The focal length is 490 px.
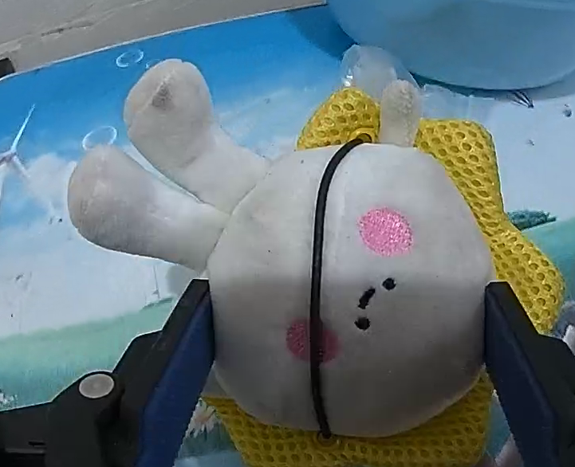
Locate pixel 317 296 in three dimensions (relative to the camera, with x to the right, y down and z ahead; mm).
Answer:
(6, 13, 102)

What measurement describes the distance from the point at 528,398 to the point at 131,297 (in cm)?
15.9

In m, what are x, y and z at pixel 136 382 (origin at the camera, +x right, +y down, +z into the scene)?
(-0.028, 0.028, 0.083)

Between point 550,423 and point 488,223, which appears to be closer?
point 550,423

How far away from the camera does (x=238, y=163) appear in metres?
0.124

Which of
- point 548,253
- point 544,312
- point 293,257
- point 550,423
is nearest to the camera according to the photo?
point 550,423

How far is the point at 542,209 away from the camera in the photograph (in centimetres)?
20.6

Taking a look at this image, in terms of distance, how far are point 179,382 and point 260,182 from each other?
0.051 meters

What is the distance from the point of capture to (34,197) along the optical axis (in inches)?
9.23

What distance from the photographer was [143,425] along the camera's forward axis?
0.075 meters

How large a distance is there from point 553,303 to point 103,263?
17.7 centimetres

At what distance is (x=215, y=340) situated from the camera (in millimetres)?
116

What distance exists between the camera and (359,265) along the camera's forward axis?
102 millimetres

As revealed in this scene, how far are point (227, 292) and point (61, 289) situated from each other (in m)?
0.124

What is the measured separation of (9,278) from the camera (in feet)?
0.671

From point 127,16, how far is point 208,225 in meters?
0.728

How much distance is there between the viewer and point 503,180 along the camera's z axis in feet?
0.718

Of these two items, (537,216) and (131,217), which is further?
(537,216)

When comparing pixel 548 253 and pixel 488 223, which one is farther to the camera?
pixel 548 253

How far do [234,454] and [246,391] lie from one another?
0.178ft

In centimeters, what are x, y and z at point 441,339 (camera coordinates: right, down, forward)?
(3.4, 2.5, 10.4)

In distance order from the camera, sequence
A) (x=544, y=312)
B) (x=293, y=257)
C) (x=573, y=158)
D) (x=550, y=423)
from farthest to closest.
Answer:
1. (x=573, y=158)
2. (x=544, y=312)
3. (x=293, y=257)
4. (x=550, y=423)

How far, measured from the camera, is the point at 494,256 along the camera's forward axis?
13.2cm
